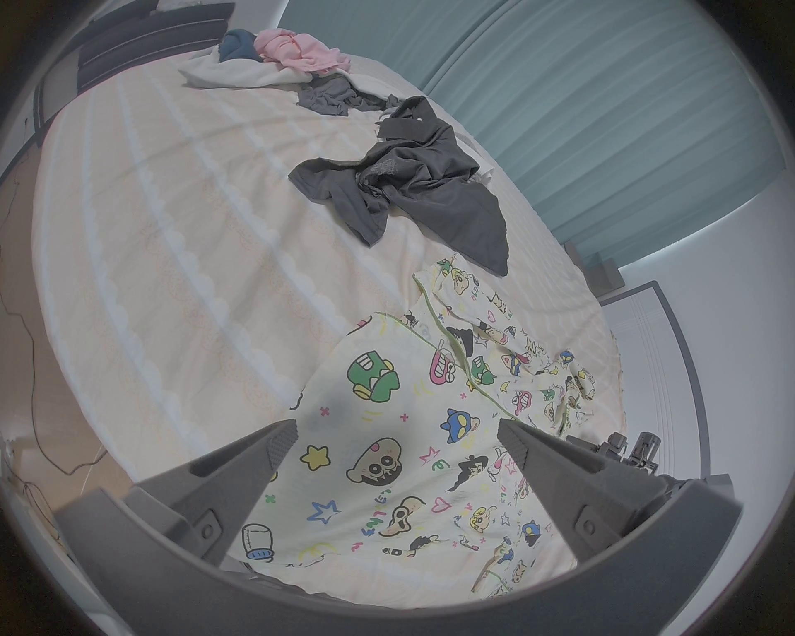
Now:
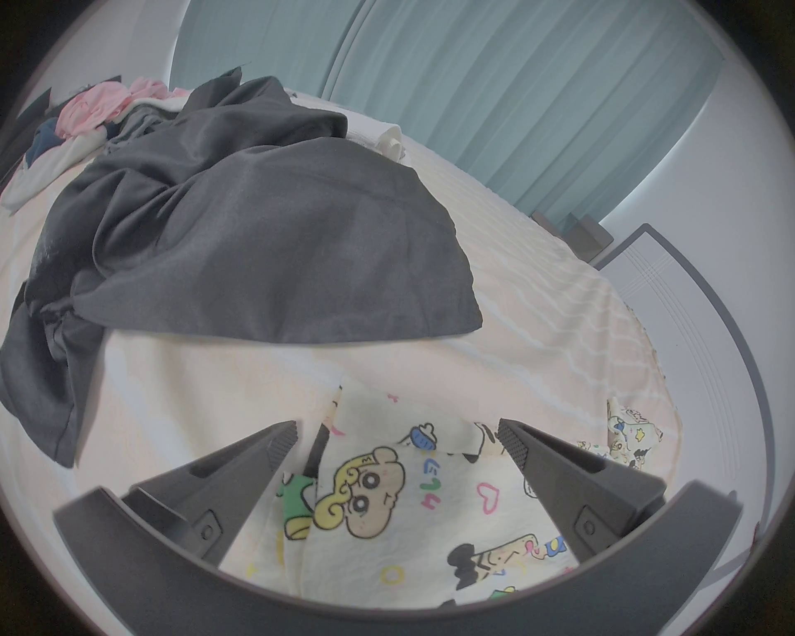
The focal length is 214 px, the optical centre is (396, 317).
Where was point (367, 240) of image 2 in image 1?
[479, 224]
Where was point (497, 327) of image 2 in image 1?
[512, 282]
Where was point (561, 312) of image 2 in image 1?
[552, 303]
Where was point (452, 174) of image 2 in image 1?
[511, 193]
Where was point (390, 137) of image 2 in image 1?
[489, 173]
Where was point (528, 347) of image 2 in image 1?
[525, 300]
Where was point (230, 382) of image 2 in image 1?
[434, 249]
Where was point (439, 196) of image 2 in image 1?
[500, 209]
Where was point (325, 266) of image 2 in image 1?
[468, 228]
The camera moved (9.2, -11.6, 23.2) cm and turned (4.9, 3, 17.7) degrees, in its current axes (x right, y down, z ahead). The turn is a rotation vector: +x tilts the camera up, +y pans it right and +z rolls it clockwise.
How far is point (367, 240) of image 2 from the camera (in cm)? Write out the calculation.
In image 1: (479, 224)
Lens distortion: too large to triangulate
Estimated depth ≈ 12.9 cm
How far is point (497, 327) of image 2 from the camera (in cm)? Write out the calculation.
In image 1: (512, 282)
Lens distortion: too large to triangulate
Estimated depth ≈ 21.5 cm
